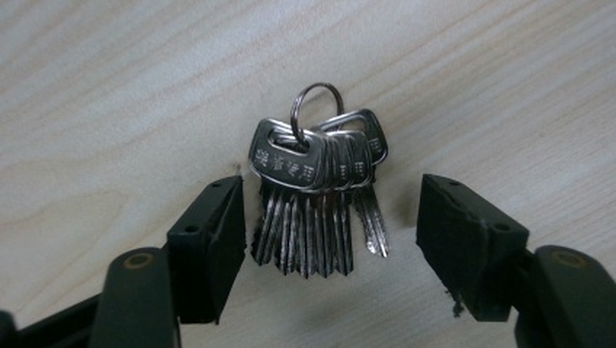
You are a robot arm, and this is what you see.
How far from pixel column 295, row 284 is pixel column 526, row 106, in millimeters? roughly 100 mm
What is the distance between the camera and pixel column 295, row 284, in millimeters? It's roughly 115 mm from the lens.
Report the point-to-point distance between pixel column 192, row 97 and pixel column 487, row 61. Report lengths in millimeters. It comes to 97 mm.
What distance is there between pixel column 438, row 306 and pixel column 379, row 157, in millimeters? It's about 61 mm.
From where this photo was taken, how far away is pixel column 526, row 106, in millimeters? Approximately 103 mm.
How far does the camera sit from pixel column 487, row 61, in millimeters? The depth is 101 mm.
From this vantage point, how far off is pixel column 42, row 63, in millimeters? That's 103 mm.
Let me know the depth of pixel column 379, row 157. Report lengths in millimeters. About 104 mm.
